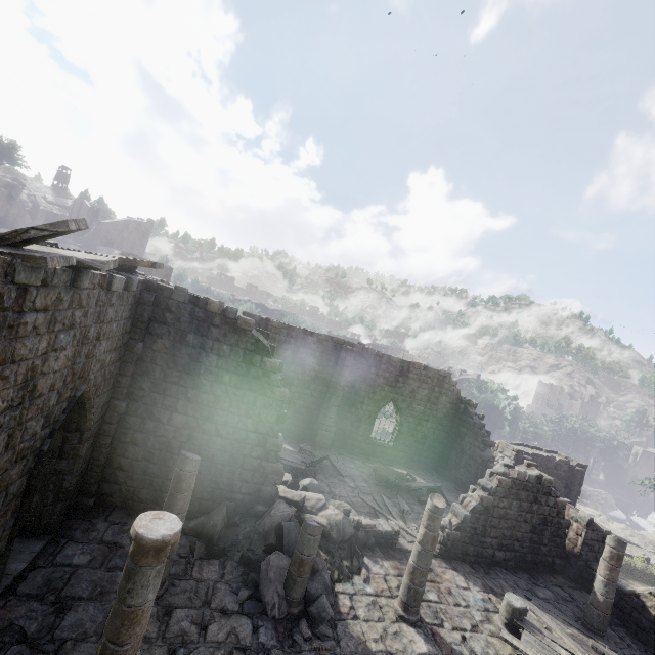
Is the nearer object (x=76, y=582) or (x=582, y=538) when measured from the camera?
(x=76, y=582)

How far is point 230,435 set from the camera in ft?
34.8

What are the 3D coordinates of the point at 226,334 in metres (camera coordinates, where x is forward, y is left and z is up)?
(10.48, 3.23, -0.21)

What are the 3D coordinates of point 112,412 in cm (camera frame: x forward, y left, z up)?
(953, 627, -249)

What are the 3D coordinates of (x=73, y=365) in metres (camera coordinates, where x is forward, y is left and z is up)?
(6.86, 5.33, -0.80)

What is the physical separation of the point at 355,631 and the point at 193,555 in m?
4.70

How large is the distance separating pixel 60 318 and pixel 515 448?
87.8 ft

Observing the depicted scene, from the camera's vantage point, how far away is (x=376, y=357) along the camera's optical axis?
21.9m

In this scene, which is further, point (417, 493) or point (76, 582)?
point (417, 493)

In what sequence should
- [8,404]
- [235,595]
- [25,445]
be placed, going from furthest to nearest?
[235,595] > [25,445] > [8,404]

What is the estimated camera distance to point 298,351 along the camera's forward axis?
20656 mm

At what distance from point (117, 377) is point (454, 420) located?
833 inches

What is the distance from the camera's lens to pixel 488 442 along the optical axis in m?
20.4

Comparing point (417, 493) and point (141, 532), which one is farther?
point (417, 493)

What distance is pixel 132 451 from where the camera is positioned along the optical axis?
9977mm

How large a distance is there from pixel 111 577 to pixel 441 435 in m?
20.5

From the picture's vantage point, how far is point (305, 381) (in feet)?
68.6

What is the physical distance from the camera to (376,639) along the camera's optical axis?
823 centimetres

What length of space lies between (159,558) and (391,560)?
32.6 ft

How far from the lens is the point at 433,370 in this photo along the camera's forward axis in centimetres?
2284

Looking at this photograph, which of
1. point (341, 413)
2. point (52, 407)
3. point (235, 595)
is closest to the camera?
point (52, 407)

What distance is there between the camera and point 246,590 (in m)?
8.45

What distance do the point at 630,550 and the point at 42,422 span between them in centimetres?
4252
